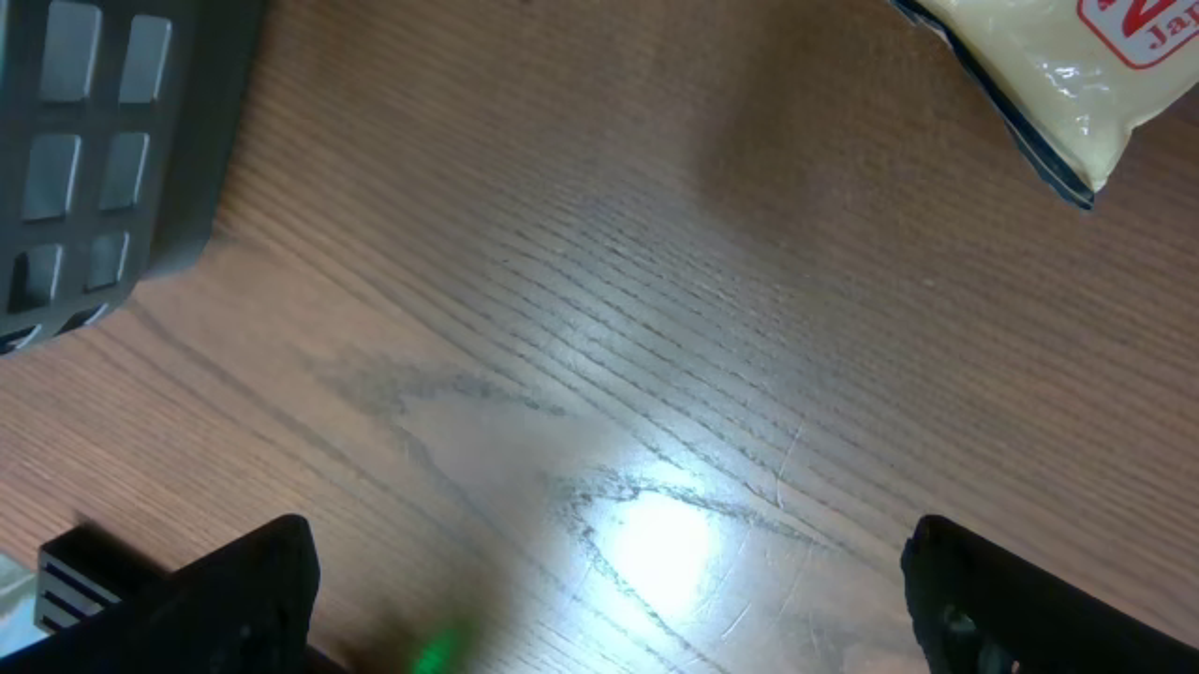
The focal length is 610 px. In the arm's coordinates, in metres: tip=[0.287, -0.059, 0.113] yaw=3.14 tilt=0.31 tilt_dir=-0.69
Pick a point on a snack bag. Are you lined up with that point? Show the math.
Snack bag: pixel (1083, 64)
Where the gripper would land: (685, 346)
Offset right in the image ≈ 0.088 m
Offset up in the image ≈ 0.081 m
Image right, in the arm's axes = (cos(yaw), sin(yaw)) = (cos(3.14), sin(3.14)) = (-1.000, 0.002)
Image up, in the arm's axes = (-sin(yaw), cos(yaw)) = (-0.002, -1.000)
Move = offset right · image right + offset up · image up = 0.088 · (-1.000, 0.002) + 0.081 · (-0.002, -1.000) = (-0.088, -0.081) m
Goal = tip + move = (0.287, -0.059) + (-0.088, -0.081) = (0.199, -0.140) m
Distance to move = √((-0.088)² + (-0.081)²) = 0.120 m
Lined up (within 0.02 m)? 0.120 ≥ 0.02, so no
